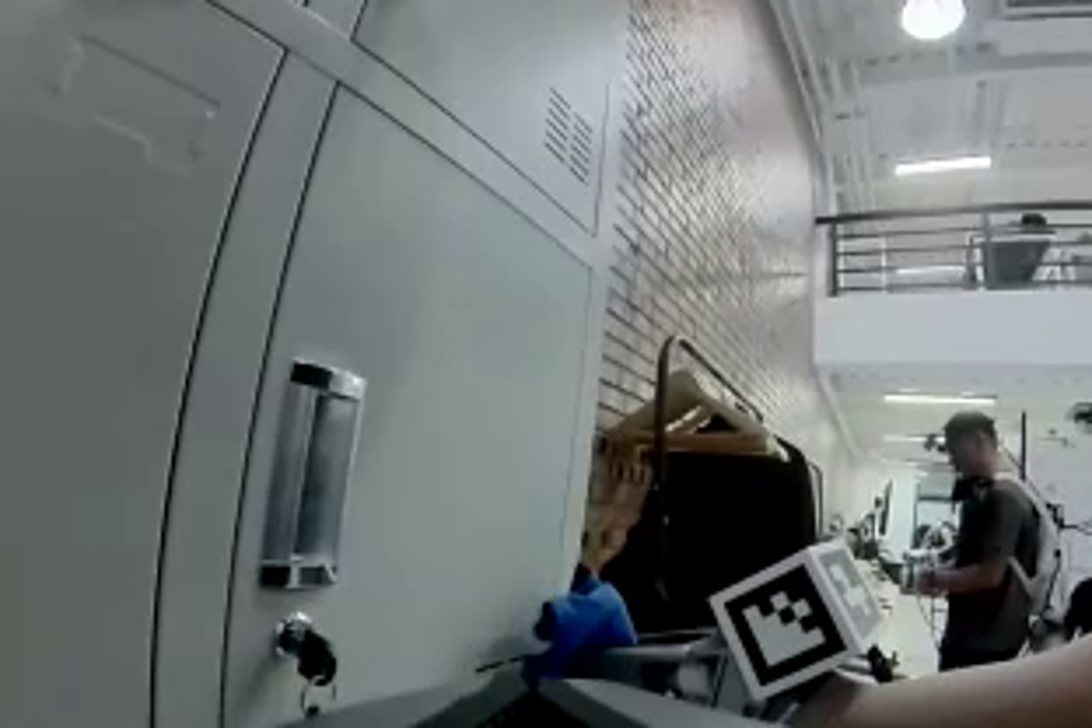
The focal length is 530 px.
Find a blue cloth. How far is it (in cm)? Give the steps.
Position in the image: (579, 624)
Edge pixels: (537, 635), (621, 600)
Size in the image = sqrt((621 - 537)^2 + (635 - 600)^2) = 91 px
Actual size ≈ 6.3 cm
Depth = focal length * actual size / size in the image = 530 * 6.3 / 91 = 36.7 cm
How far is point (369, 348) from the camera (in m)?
0.264
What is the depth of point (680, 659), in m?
0.312
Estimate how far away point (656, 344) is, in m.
1.607
